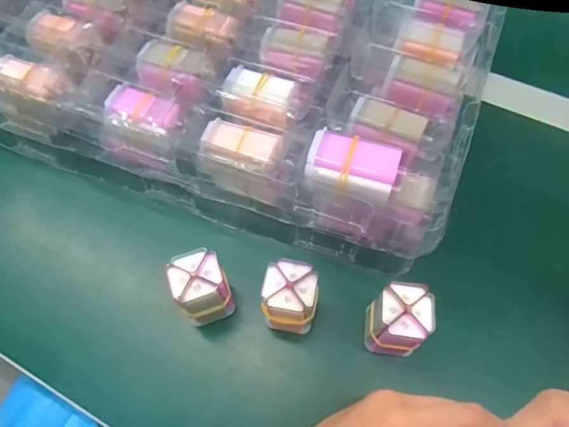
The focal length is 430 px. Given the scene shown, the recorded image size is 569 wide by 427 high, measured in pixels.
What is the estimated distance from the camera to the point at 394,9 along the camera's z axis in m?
0.368

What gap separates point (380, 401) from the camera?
23.3 cm

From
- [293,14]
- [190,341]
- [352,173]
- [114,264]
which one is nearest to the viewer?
[352,173]

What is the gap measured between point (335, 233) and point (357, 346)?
8.4 cm

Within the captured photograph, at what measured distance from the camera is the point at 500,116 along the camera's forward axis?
15.46 inches

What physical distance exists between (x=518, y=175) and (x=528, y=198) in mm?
23

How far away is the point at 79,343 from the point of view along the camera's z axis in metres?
0.321

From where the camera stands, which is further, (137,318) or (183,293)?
(137,318)

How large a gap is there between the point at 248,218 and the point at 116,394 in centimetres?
16.1

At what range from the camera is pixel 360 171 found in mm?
260

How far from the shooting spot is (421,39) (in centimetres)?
36.1

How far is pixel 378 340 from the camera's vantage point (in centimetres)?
28.1

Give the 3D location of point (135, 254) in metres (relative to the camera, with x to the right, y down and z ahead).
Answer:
(-0.122, 0.034, 0.350)

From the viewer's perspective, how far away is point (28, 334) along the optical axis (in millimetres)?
323

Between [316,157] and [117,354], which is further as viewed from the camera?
[117,354]

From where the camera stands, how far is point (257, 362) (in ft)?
1.001

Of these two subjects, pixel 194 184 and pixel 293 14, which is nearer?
pixel 194 184

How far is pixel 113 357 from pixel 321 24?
0.321 meters

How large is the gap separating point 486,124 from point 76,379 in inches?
15.57

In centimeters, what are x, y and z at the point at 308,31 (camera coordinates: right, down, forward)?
(2.0, -15.5, 36.4)

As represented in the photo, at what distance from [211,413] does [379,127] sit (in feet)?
0.764

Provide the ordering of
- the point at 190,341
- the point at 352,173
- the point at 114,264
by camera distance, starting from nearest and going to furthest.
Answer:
the point at 352,173, the point at 190,341, the point at 114,264

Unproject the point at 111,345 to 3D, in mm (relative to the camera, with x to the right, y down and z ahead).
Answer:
(-129, 99, 319)
